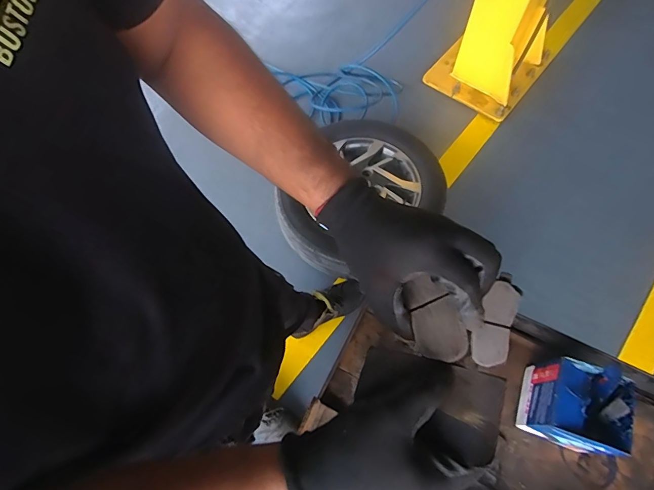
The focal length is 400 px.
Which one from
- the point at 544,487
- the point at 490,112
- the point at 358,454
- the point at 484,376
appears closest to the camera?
the point at 358,454

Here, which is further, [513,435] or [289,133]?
[513,435]

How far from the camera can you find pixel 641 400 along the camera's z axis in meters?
0.50

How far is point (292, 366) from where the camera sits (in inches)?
50.06

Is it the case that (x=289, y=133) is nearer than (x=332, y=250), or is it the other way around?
(x=289, y=133)

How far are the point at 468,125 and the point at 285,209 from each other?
102.8cm

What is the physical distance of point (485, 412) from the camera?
0.985 feet

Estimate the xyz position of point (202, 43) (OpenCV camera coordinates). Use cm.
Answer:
(-10.3, -16.6, 32.7)

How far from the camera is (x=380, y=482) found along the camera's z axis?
284 millimetres

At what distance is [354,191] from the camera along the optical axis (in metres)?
0.34

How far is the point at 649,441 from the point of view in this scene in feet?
1.57

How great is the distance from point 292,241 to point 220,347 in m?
0.96

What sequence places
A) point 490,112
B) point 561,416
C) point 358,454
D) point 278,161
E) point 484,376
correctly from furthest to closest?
point 490,112 → point 561,416 → point 278,161 → point 484,376 → point 358,454

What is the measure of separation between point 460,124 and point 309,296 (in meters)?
1.16

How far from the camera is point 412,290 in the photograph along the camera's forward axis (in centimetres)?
35.9

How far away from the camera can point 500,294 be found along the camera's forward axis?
0.48 meters

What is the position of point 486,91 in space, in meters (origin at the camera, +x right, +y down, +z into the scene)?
(0.732, -0.704, 1.826)

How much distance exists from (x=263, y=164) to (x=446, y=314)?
0.21 metres

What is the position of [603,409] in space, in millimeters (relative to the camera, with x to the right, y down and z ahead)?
(286, 170, 410)

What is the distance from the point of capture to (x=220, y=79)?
13.15 inches

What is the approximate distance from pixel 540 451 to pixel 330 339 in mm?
876

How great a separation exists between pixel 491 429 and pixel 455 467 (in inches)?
1.52

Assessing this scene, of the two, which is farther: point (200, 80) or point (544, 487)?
point (544, 487)
